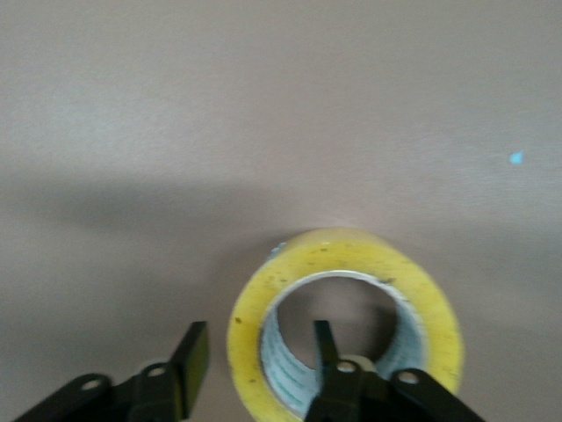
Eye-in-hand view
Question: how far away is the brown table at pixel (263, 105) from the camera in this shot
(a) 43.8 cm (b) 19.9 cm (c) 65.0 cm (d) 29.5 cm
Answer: b

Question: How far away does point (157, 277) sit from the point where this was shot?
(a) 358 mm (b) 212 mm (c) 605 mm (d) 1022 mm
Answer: b

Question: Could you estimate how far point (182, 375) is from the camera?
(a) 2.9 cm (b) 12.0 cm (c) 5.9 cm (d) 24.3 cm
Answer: b

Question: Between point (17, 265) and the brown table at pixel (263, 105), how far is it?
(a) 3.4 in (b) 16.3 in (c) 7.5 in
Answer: c

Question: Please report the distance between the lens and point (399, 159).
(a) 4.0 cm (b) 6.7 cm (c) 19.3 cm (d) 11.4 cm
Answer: c

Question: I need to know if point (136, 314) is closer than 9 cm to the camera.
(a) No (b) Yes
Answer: a

